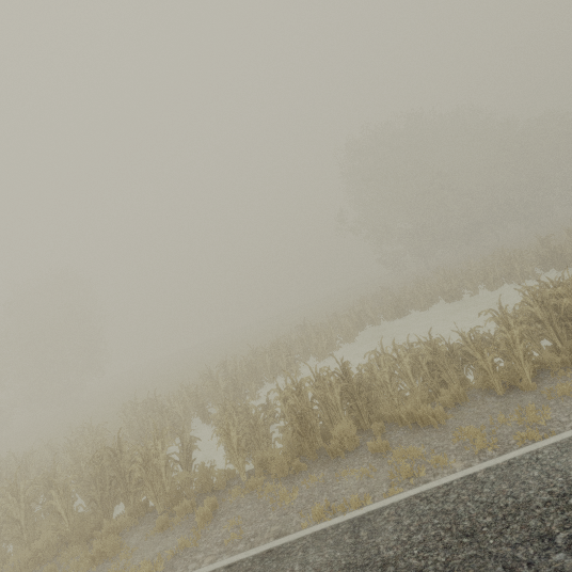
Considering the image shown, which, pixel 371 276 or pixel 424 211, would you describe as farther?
pixel 371 276

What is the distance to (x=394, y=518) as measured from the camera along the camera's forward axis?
17.9ft

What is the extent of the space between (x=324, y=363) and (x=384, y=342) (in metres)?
3.66

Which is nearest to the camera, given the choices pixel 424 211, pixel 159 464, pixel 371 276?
pixel 159 464

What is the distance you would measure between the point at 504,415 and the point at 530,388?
1.35 meters

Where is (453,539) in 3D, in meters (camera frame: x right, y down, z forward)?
(2.11, 3.21, 4.68)

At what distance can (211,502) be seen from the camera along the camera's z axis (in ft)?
25.6

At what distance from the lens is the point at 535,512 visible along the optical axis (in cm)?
464

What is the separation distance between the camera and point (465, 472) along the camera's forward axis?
5.90m

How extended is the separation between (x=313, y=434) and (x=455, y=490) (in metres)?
3.42

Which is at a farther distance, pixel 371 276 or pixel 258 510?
pixel 371 276

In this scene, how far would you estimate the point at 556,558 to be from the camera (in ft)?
13.0

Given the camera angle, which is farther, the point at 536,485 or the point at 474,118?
the point at 474,118

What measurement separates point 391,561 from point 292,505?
269cm

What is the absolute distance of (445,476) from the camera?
19.7 ft

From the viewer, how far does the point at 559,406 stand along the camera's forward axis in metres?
7.01

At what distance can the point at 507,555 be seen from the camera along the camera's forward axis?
13.8 ft

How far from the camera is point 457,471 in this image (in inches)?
244

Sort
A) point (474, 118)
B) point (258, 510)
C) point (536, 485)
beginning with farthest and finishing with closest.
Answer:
point (474, 118) > point (258, 510) > point (536, 485)

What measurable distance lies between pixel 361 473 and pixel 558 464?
329cm
